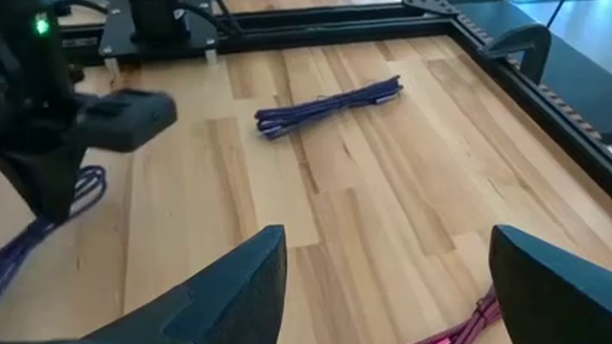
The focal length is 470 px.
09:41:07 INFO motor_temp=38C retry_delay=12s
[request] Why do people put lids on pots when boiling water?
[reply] A lid traps heat, so the water boils faster.
[request] Is point (x=346, y=149) or is point (x=35, y=155) the farther one from the camera?
[reply] point (x=346, y=149)
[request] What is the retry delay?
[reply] The retry delay is 12 seconds.
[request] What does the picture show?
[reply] A robot gripper's view of a wooden tabletop with bundled cords on it, and another robot arm at the left.
[request] Along the viewing direction, how far away is the table located at (x=34, y=298)?
[reply] 31.7 centimetres
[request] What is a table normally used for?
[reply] A table is normally used to hold things at a handy height for working or eating.
